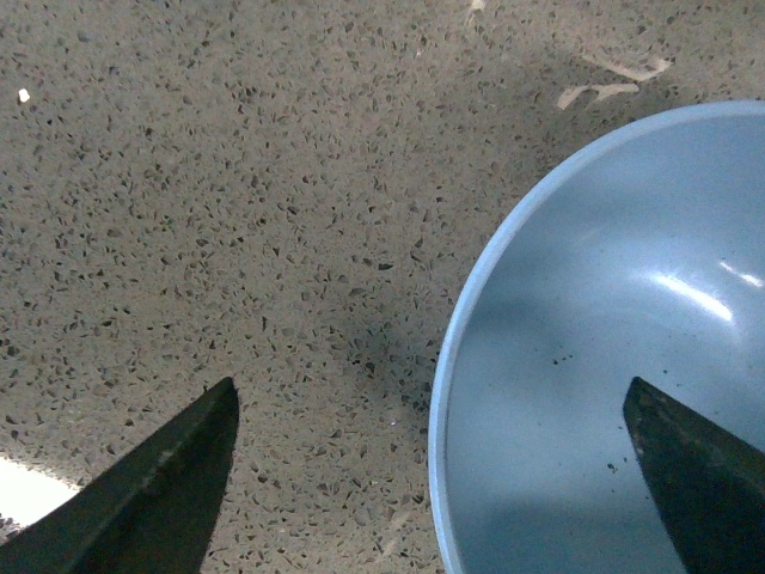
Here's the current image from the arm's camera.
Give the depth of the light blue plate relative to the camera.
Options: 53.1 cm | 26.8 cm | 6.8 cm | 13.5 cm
13.5 cm
